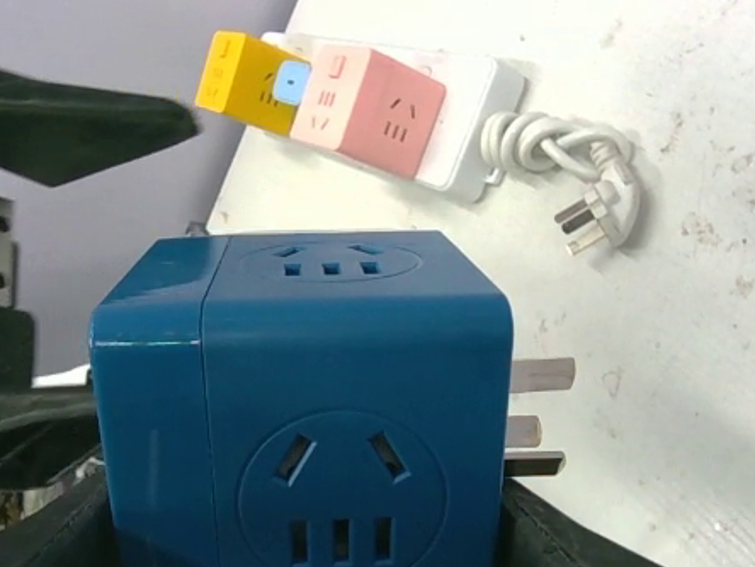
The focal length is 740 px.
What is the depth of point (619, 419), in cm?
35.6
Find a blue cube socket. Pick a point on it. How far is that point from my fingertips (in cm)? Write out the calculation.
Where the fingertips would meet: pixel (308, 471), depth ≈ 14.9 cm
Blue cube socket: pixel (305, 351), depth ≈ 10.2 cm
Ahead = object depth - fingertip depth = 10.2 - 14.9 = -4.7 cm
Right of the fingertips ≈ 0.1 cm
Down from the fingertips ≈ -2.2 cm
Distance = sqrt(ahead^2 + right^2 + down^2) = sqrt((-4.7)^2 + 0.1^2 + (-2.2)^2) = 5.2 cm
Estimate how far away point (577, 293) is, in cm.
38.3
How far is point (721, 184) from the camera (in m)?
0.328
